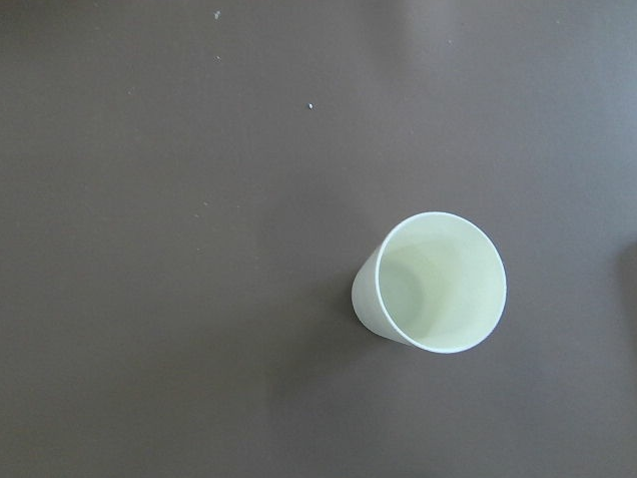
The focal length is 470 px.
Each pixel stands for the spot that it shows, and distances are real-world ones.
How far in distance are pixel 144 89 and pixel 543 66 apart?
331mm

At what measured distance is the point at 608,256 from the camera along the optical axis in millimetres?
375

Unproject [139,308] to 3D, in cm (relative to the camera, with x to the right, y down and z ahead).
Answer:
(-11.3, 4.4, 29.4)

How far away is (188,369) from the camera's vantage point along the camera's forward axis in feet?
0.96

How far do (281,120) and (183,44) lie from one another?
91 millimetres

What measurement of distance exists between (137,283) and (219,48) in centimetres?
18.2

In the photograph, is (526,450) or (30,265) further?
(526,450)

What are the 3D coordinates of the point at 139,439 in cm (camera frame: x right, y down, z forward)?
(-10.7, 12.0, 27.7)

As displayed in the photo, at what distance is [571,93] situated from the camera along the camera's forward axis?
0.41 m

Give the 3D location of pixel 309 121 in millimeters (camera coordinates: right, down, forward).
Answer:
(-6, -87, 348)

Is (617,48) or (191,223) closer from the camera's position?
(191,223)

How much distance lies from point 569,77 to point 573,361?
0.798 feet

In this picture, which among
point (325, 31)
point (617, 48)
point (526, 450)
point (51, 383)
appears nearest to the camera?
point (51, 383)

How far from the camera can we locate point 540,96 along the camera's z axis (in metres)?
0.40

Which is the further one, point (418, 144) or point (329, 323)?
point (418, 144)

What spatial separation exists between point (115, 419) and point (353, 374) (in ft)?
0.49

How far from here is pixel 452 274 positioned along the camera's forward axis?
30.0 centimetres

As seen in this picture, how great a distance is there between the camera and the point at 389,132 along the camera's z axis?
360 millimetres

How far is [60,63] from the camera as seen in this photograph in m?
0.32

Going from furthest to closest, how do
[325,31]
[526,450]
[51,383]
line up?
[325,31] → [526,450] → [51,383]

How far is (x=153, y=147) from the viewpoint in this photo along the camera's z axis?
320 millimetres

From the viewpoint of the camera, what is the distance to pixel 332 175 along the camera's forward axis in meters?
0.34

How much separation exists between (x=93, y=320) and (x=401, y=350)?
0.659 ft
